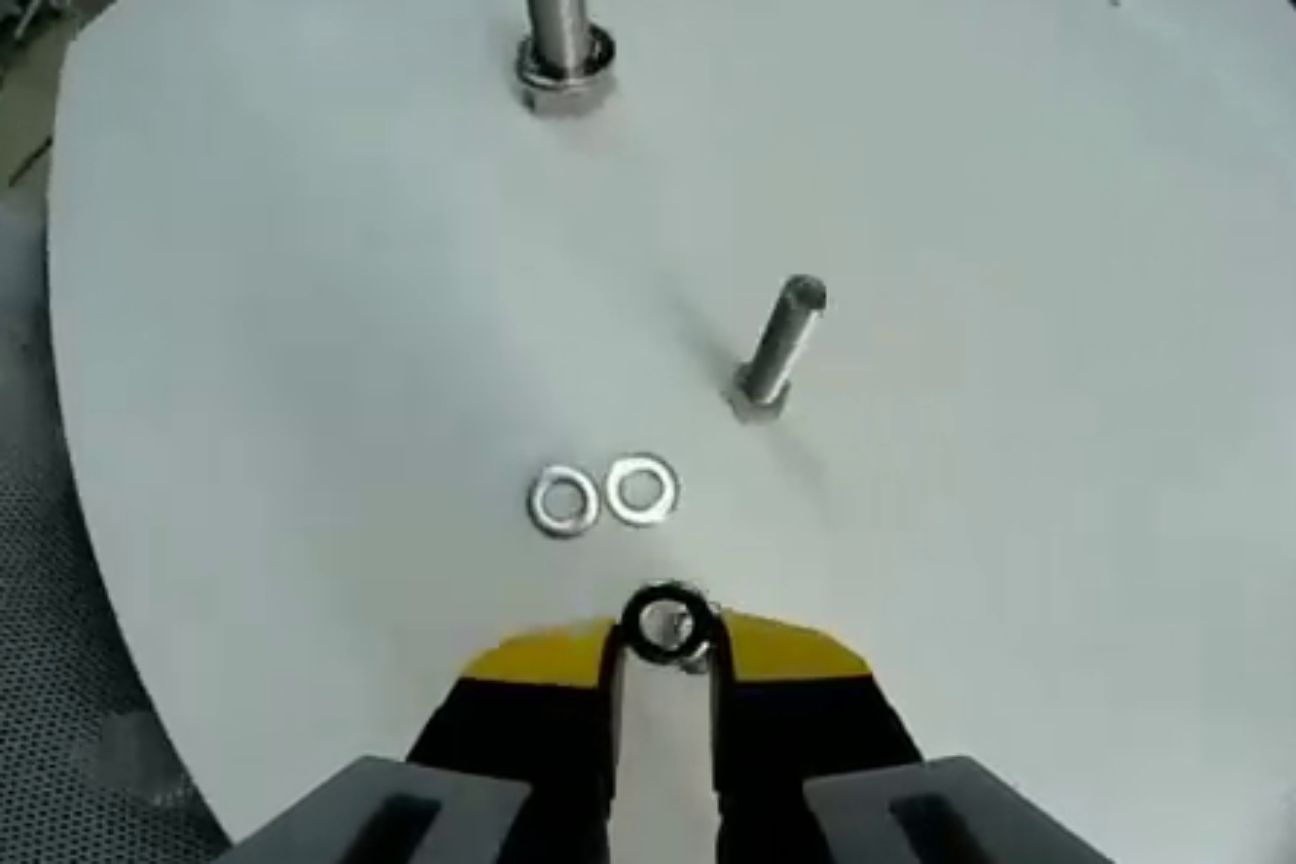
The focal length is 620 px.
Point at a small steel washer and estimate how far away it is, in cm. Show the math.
Location: (640, 462)
Edges: (605, 490), (678, 490)
Apparent size = 678 - 605 = 73 px
Actual size ≈ 1.9 cm
Depth = focal length * actual size / apparent size = 620 * 1.9 / 73 = 16.1 cm
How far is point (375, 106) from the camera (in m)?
0.21
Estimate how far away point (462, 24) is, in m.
0.23
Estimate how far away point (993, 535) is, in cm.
15.0
